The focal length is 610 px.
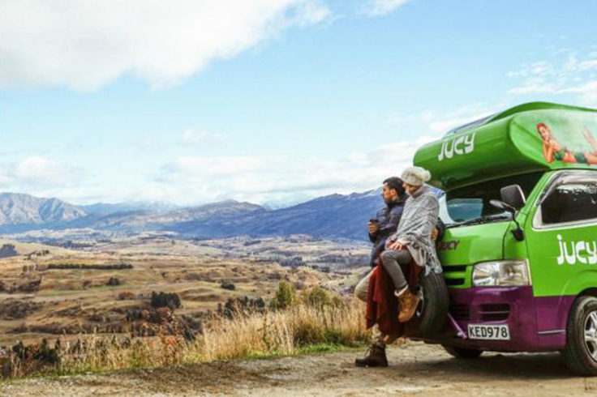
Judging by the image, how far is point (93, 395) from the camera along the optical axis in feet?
19.9

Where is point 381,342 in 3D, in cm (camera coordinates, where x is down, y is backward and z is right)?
(183, -779, 105)

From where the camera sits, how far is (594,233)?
7.00 meters

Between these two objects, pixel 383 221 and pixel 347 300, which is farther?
pixel 347 300

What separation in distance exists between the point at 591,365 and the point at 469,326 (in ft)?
4.34

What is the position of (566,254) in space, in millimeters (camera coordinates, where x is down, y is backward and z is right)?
(618, -6734, 2938)

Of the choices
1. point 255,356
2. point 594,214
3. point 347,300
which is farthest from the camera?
point 347,300

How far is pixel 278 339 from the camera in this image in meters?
10.0

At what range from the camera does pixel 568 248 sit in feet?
22.2

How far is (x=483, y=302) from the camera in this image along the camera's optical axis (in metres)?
6.58

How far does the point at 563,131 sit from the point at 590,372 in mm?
2726

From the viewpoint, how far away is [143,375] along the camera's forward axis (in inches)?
283

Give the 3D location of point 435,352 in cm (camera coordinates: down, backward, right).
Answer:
(237, -942, 211)

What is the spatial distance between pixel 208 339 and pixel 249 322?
1.03m

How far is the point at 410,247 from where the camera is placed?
6.95m

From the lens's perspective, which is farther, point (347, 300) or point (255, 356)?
point (347, 300)

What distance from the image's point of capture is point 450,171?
7992 mm

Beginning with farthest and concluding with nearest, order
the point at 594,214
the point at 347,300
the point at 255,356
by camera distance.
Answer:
the point at 347,300
the point at 255,356
the point at 594,214

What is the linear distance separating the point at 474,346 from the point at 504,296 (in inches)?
30.4

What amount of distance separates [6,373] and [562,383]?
23.0ft

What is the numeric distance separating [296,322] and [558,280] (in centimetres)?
521

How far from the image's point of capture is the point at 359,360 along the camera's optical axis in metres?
7.99

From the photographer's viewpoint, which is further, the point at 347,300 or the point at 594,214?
the point at 347,300
